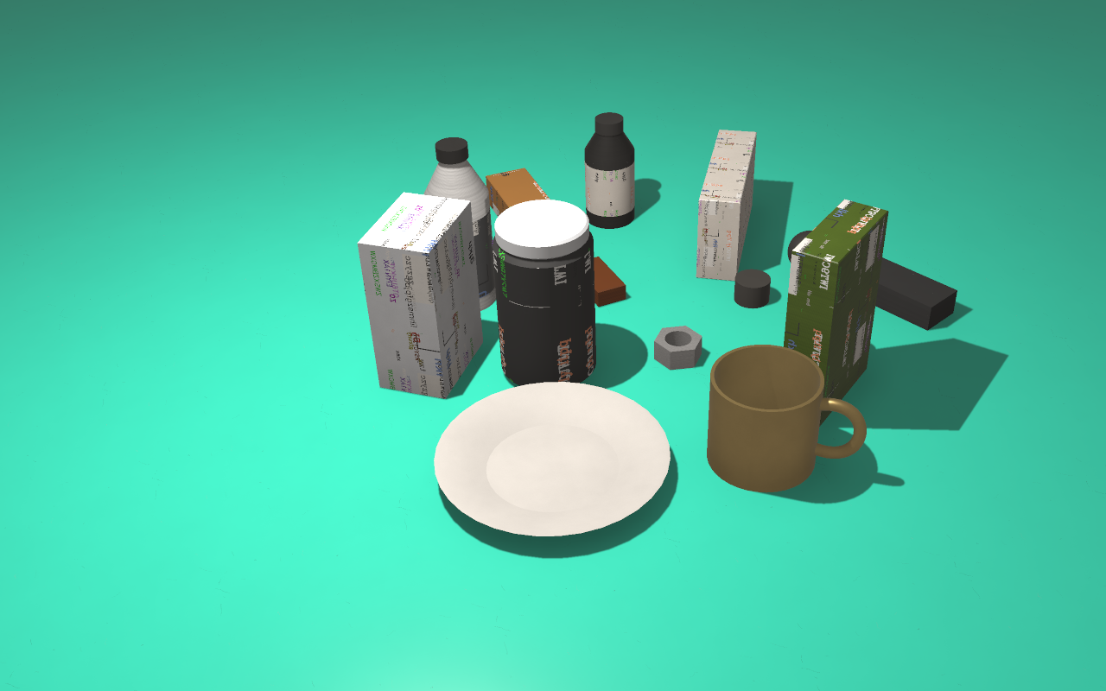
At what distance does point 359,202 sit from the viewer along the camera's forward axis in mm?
1360

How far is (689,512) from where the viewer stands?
3.027 ft

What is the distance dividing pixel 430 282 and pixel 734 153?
0.406m

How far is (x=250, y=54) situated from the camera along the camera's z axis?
175.0cm

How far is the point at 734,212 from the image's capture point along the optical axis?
1147 millimetres

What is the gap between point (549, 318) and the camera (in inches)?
39.47

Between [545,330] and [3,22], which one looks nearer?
[545,330]

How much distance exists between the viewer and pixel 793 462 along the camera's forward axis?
92.5 cm

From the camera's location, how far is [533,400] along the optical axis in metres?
1.025

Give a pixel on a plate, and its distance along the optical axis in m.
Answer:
[552, 459], 0.975 m

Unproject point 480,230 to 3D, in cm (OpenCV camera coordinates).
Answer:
(-6.8, -10.9, 112.0)

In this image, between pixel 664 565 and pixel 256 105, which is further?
pixel 256 105

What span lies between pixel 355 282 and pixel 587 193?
26.7cm

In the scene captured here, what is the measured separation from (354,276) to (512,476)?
365mm

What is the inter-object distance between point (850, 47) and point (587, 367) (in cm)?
86.0

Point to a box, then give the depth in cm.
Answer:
(422, 293), 99.1 cm

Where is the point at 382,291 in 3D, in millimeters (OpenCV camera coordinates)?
(-144, -46, 1005)

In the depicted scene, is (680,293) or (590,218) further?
(590,218)

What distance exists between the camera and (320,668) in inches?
31.96
